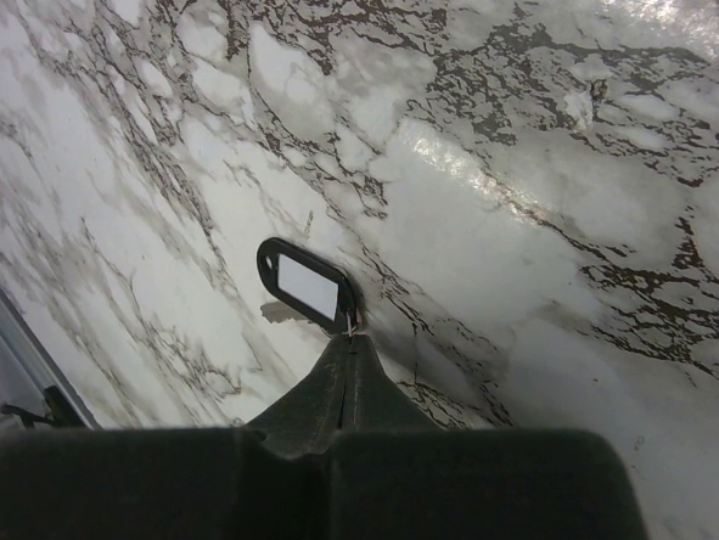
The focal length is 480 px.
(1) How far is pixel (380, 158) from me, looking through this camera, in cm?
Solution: 12.9 cm from the camera.
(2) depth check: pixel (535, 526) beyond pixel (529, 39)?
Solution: No.
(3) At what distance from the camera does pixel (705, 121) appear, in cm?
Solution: It's about 8.1 cm away.
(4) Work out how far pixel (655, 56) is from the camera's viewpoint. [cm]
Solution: It's about 8.3 cm away.
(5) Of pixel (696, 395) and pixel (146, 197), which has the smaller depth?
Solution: That would be pixel (696, 395).
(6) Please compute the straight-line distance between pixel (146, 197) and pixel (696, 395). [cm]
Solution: Close to 21.8 cm.
